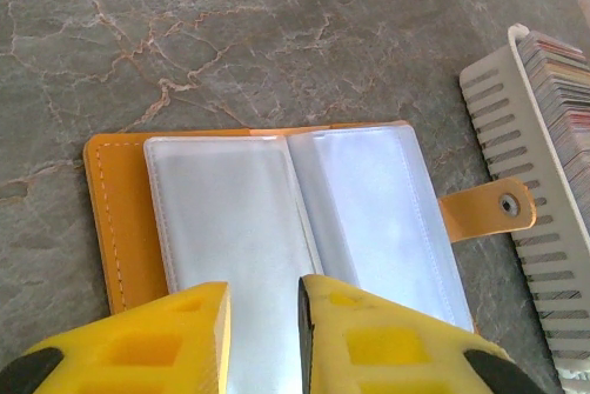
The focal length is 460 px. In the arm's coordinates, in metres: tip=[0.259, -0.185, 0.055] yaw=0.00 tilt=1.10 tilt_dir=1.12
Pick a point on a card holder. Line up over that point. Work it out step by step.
Card holder: at (111, 200)
Where the gripper would land: (158, 318)
Error right in the image ≈ -0.020 m
Error up in the image ≈ 0.028 m
Image right, in the arm's axes = (cos(yaw), sin(yaw)) = (cos(0.00), sin(0.00)) = (1.000, 0.000)
Image up, in the arm's axes = (-sin(yaw), cos(yaw)) = (0.000, 1.000)
Move = error right * image right + error up * image up = -0.020 * (1.000, 0.000) + 0.028 * (0.000, 1.000) = (-0.020, 0.028) m
New position = tip + move = (0.259, -0.185) + (-0.020, 0.028) = (0.239, -0.157) m
Length of the move = sqrt((-0.020)^2 + 0.028^2) = 0.034 m
Lined up before moving (within 0.02 m)? 0.034 >= 0.02, so no
